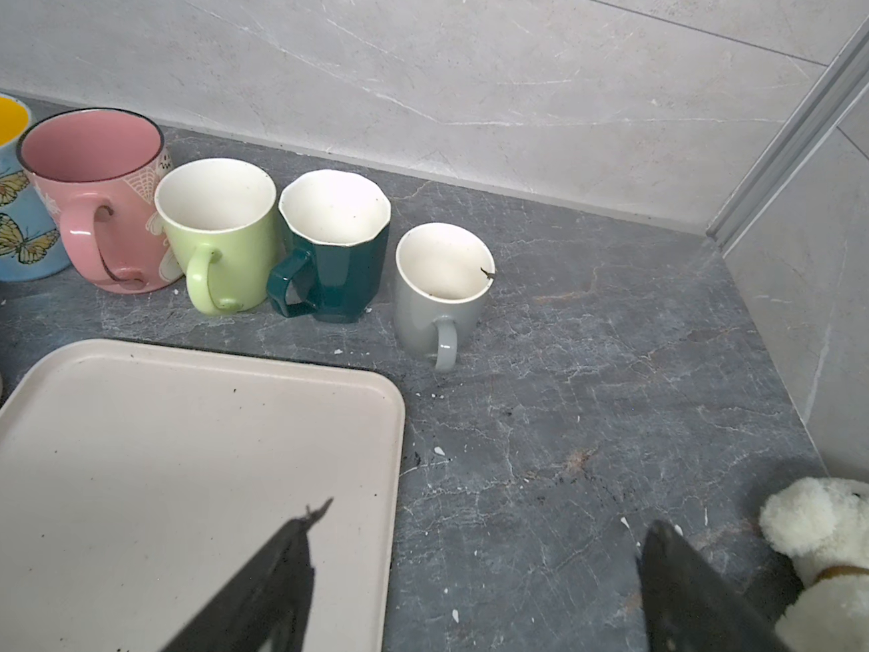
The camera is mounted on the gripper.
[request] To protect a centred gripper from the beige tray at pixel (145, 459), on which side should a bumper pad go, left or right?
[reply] left
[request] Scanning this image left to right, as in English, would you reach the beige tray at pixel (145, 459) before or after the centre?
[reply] before
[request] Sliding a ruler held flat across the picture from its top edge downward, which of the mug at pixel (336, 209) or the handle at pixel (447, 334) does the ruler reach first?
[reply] the mug
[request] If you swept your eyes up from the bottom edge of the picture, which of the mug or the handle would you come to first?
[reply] the handle
